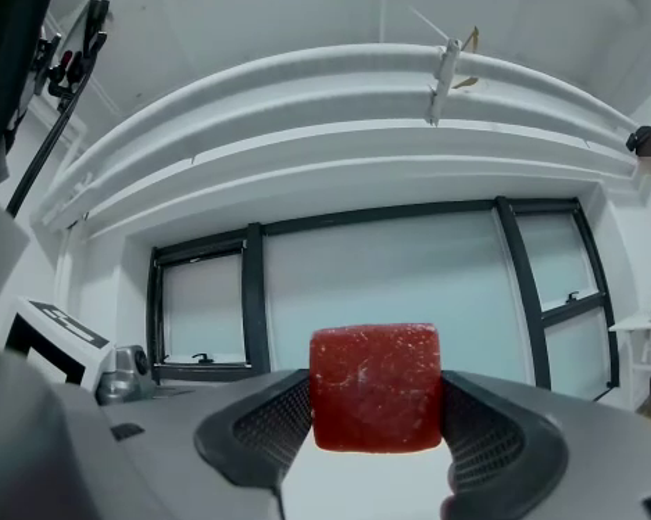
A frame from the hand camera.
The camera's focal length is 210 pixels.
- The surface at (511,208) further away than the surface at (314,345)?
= Yes.
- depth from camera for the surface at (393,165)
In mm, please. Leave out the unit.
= 1010
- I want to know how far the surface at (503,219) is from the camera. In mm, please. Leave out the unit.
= 1063
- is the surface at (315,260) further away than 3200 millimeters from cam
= No.
